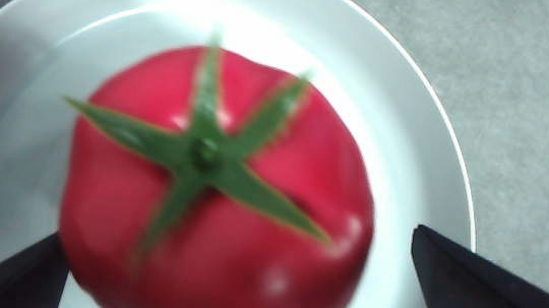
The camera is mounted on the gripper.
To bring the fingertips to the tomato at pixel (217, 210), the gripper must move 0.7 centimeters to the left, 1.9 centimeters up and 1.8 centimeters back.
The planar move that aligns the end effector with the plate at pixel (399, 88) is 5.8 centimeters to the right and 2.4 centimeters up.
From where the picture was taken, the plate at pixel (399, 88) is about 17.6 centimeters away.
